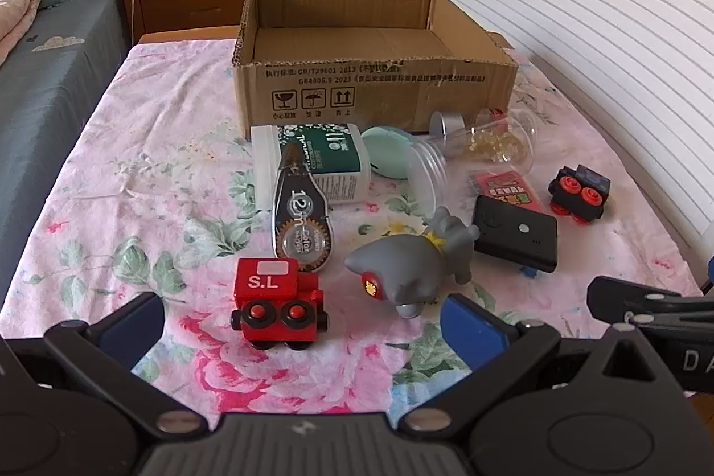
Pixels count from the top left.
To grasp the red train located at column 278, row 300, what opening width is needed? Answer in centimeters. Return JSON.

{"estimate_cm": 4.9}

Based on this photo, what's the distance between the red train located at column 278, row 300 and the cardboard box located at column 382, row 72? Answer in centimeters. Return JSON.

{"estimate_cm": 20.6}

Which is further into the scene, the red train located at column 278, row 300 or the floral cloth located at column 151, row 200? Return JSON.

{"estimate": "floral cloth"}

